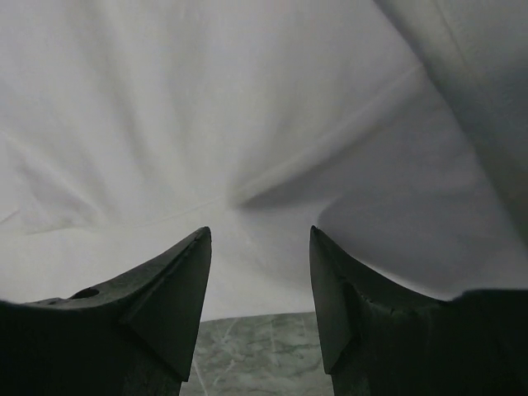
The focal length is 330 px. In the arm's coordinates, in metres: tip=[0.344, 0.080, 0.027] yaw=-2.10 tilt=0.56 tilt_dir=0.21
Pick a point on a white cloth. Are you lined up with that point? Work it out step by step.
White cloth: at (160, 119)
Going straight down, the gripper lands at: (271, 221)
Gap right in the image: about -0.059 m
Gap up in the image: about 0.045 m
Image right, in the arm's axes = (cos(yaw), sin(yaw)) = (cos(-2.10), sin(-2.10)) = (-0.505, -0.863)
Image up, in the arm's axes = (-sin(yaw), cos(yaw)) = (0.863, -0.505)
Move = gap right * image right + gap up * image up = -0.059 * (-0.505, -0.863) + 0.045 * (0.863, -0.505) = (0.069, 0.028) m
Target = tip + move = (0.344, 0.080) + (0.069, 0.028) = (0.413, 0.108) m
Distance to move = sqrt(0.069^2 + 0.028^2) = 0.074 m
Lined up (within 0.02 m)? 0.074 >= 0.02, so no
